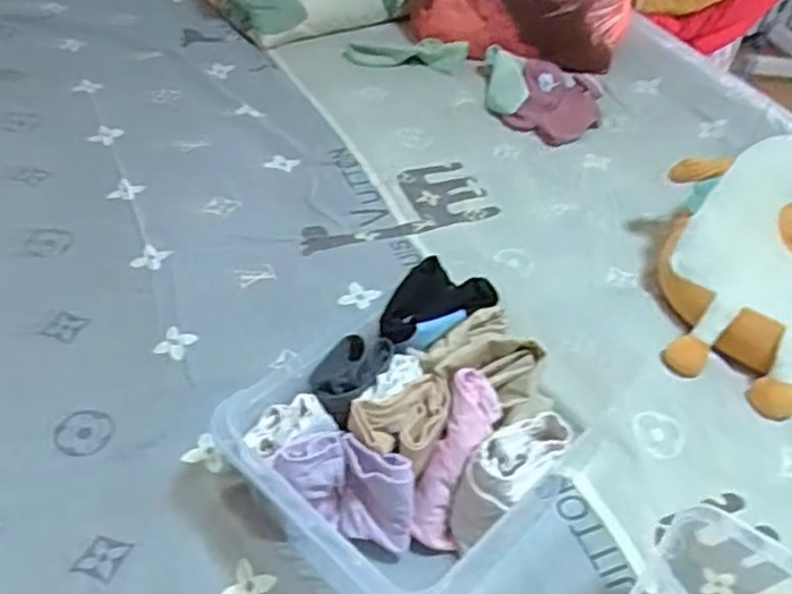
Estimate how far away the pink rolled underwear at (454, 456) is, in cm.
63.3
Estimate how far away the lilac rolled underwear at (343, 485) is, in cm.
62.7
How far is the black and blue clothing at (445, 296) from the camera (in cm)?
70.8
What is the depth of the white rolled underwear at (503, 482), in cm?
62.3
